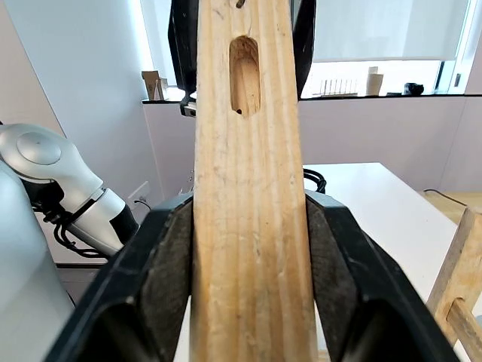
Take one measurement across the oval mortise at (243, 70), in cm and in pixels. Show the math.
Physical size ≈ 3.6 cm
Edge pixels: (243, 35), (245, 115)
Apparent size = √((245 - 243)² + (115 - 35)²) = 80 px
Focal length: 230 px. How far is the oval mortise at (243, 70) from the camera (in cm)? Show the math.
Distance from the camera = focal length × physical size / apparent size = 230 × 3.6 / 80 = 10.3 cm
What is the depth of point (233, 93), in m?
0.098
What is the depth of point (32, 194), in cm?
27.9
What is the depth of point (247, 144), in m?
0.089
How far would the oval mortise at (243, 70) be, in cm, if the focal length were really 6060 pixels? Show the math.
Distance from the camera = focal length × physical size / apparent size = 6060 × 3.6 / 80 = 272.7 cm
